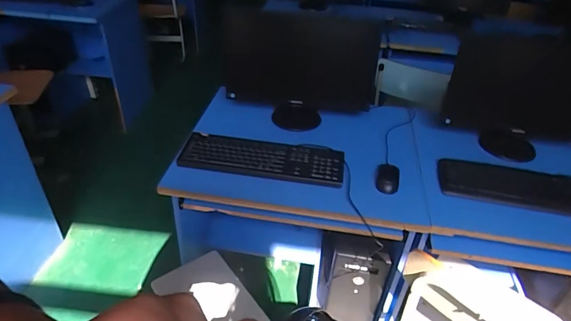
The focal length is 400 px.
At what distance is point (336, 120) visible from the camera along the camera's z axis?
1381 mm

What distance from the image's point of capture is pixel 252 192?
3.420 ft

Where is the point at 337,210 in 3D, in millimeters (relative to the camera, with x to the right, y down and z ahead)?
(134, 130, 1037)

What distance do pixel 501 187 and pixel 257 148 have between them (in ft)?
2.434

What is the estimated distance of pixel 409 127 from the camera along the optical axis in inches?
55.73

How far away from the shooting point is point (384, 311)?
1.363 meters

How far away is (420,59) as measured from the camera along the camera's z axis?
2.259 m

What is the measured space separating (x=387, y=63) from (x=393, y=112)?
74.5 centimetres

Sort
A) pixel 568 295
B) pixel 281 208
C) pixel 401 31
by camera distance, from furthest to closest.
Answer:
pixel 401 31
pixel 568 295
pixel 281 208

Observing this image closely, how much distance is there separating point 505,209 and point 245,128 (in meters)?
0.823

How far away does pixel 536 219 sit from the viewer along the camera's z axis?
103.9 centimetres

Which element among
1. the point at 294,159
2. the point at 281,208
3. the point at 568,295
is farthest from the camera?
the point at 568,295

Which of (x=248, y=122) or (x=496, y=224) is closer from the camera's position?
(x=496, y=224)

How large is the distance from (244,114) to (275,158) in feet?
0.952

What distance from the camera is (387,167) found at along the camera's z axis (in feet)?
3.872

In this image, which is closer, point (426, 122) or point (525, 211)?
point (525, 211)

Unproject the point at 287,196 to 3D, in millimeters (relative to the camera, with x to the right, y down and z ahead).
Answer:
(6, 95, 1045)

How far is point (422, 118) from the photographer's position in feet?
4.675

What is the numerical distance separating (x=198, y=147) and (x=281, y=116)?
0.316 m

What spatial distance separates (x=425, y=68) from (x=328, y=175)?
1350mm

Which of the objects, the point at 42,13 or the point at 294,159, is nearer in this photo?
the point at 294,159

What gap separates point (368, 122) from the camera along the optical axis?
141.0cm

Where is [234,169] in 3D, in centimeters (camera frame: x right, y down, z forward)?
(-14.4, 2.6, 113.9)
